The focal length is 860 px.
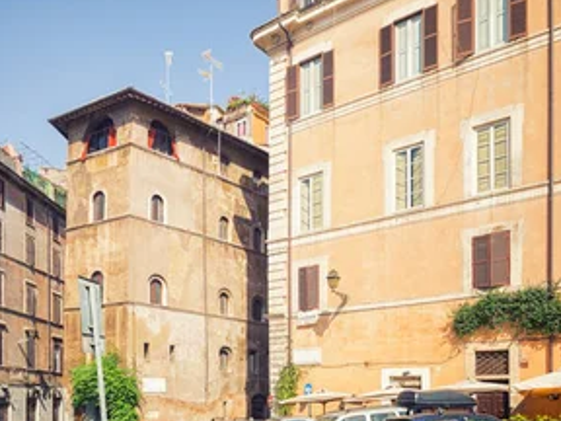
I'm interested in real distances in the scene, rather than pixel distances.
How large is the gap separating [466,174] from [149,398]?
59.8ft

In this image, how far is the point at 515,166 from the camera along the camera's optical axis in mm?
22896

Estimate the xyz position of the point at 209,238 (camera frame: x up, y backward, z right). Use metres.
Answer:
(-1.34, -40.64, -3.40)

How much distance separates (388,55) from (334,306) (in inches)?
314

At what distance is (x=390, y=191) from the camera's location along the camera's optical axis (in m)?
25.9

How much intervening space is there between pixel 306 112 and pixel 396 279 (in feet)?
22.8

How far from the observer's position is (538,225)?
22.2 m

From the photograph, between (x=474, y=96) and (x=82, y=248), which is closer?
(x=474, y=96)

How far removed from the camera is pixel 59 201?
47721mm

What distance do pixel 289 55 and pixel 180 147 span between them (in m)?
11.2

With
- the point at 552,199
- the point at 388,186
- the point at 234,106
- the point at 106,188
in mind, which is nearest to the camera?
the point at 552,199

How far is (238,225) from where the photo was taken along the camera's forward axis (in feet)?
141

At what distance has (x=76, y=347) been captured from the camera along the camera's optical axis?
38.5 meters

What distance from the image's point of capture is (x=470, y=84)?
24.1 m

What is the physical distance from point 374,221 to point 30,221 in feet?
74.8

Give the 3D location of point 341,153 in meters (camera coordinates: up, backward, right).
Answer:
(1.83, -27.45, 1.94)

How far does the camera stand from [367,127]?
1055 inches

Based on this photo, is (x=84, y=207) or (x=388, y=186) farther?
(x=84, y=207)

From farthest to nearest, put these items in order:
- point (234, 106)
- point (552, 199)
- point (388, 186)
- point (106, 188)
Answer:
point (234, 106)
point (106, 188)
point (388, 186)
point (552, 199)

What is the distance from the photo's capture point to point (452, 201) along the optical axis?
24212mm

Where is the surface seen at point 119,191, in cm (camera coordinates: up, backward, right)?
(81, -3697, -702)

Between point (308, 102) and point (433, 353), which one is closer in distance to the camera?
point (433, 353)

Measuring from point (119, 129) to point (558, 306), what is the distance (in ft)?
72.5
